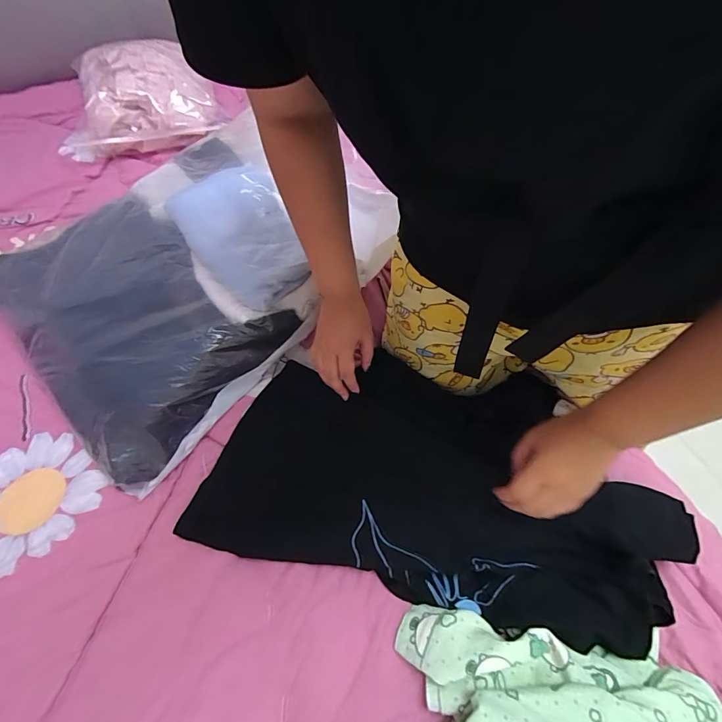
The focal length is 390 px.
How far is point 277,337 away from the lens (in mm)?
571

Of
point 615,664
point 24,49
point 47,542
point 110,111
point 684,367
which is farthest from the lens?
point 24,49

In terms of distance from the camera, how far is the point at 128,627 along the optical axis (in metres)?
0.449

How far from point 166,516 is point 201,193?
463 millimetres

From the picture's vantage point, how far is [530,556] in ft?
1.517

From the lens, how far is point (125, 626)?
0.450m

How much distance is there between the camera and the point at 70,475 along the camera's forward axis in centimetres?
52.6

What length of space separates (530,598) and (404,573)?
0.145 m

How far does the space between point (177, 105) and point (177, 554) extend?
85.3cm

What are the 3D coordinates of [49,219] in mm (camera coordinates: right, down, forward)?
(-598, -271, 749)

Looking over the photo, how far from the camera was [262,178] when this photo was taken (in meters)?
0.587

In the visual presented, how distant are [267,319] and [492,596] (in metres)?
0.451

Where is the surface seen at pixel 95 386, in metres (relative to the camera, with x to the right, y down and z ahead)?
(-0.342, 0.033, 0.502)

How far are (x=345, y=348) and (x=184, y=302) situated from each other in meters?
0.234

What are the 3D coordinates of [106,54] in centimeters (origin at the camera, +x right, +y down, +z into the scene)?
(-52.6, -63.5, 80.6)

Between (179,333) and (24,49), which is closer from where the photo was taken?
(179,333)

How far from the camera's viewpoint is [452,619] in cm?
42.9

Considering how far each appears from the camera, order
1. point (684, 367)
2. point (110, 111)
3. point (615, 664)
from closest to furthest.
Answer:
point (684, 367)
point (615, 664)
point (110, 111)

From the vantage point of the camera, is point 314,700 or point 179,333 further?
point 179,333

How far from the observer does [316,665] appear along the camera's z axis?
0.431 m

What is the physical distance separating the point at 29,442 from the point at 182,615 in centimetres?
33.0

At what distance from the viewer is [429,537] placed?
19.20 inches

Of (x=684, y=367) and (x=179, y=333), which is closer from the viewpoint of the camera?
(x=684, y=367)
